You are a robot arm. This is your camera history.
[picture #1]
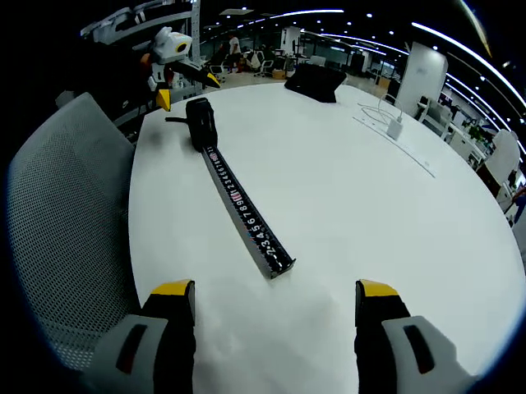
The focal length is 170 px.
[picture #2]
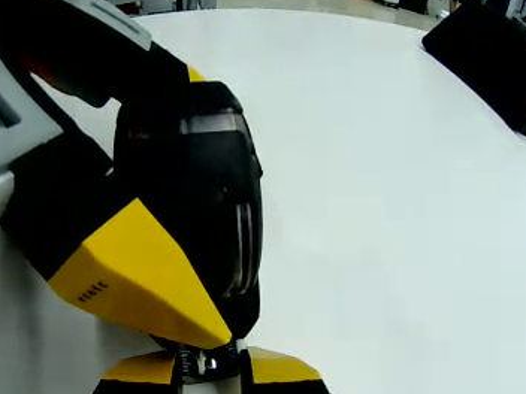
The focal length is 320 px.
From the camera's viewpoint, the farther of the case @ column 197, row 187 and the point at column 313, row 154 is the point at column 313, row 154.
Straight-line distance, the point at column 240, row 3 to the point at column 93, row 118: 315.2 cm.
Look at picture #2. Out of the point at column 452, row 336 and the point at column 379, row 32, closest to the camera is the point at column 452, row 336.
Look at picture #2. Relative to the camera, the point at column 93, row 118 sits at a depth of 21.1 cm.
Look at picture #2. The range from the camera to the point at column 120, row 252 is 6.4 cm.
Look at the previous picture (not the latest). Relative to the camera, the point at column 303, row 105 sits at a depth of 46.7 cm.
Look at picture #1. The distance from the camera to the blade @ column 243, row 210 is 19.1 cm.
